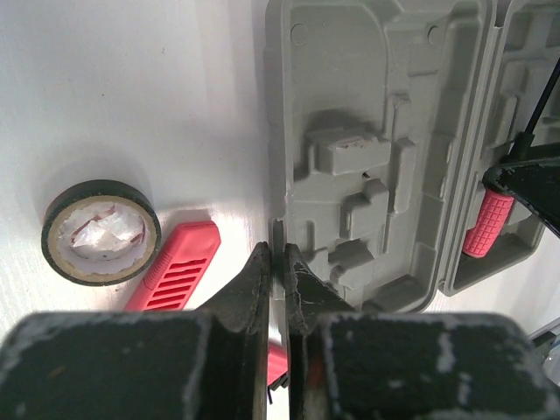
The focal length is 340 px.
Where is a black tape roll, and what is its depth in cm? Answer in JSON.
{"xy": [79, 218], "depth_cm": 13.0}
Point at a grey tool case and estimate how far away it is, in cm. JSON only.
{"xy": [397, 98], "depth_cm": 17.8}
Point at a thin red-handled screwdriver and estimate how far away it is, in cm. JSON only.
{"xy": [483, 235], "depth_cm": 24.7}
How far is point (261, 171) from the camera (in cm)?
16.7
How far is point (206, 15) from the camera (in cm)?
12.8
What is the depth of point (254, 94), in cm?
14.9
